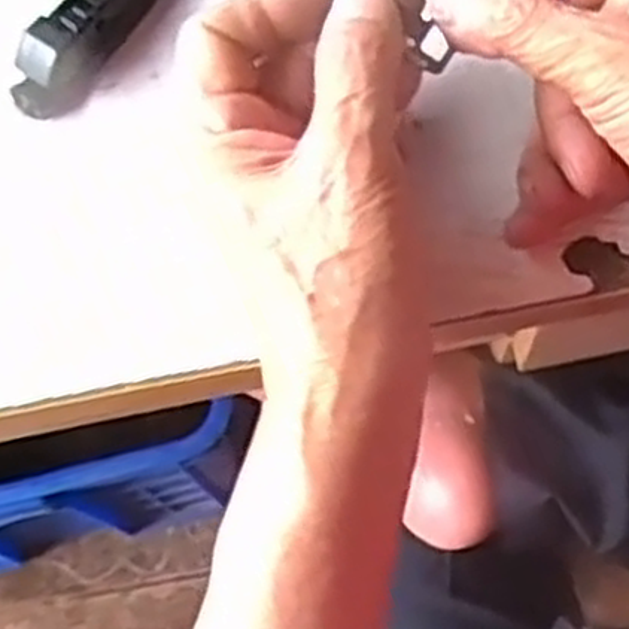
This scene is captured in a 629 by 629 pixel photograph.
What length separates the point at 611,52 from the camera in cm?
31.6

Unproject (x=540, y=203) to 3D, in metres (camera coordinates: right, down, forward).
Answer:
(0.075, -0.037, 0.367)

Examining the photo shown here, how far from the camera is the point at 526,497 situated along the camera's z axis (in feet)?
1.750

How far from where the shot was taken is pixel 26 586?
1.110 metres

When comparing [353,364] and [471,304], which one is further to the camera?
[471,304]

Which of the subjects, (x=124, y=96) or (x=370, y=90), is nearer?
(x=370, y=90)

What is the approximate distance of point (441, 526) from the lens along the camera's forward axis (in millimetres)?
542

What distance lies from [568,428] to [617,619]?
0.578m

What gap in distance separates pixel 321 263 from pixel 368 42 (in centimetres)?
6.7

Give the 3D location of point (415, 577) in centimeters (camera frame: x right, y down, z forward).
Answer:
(5.1, 13.4, 55.3)

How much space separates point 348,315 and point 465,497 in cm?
25.8

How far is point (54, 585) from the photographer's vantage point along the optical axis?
1110 millimetres

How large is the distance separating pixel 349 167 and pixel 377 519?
104 mm

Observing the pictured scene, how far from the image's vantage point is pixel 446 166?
40.4 centimetres

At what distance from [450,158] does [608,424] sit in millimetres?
209

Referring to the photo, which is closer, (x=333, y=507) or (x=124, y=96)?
(x=333, y=507)

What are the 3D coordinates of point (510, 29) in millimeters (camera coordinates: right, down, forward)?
(58, -84, 330)

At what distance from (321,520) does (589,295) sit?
5.33 inches

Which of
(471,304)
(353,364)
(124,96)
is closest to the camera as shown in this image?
(353,364)

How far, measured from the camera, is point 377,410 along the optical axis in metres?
0.316

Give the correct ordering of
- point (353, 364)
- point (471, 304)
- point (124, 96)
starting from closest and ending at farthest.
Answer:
point (353, 364)
point (471, 304)
point (124, 96)

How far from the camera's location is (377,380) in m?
0.314

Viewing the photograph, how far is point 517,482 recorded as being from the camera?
0.536 m
